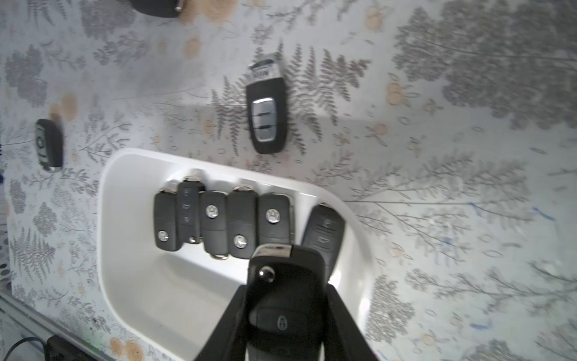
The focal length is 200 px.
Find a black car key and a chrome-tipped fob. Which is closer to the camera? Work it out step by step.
Black car key: pixel (325, 224), depth ≈ 16.9 cm
Chrome-tipped fob: pixel (167, 239), depth ≈ 23.0 cm
Depths: 16.9 < 23.0
Closer to the camera: black car key
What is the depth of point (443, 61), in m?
0.149
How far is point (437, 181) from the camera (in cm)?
15.7
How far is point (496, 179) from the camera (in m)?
0.145
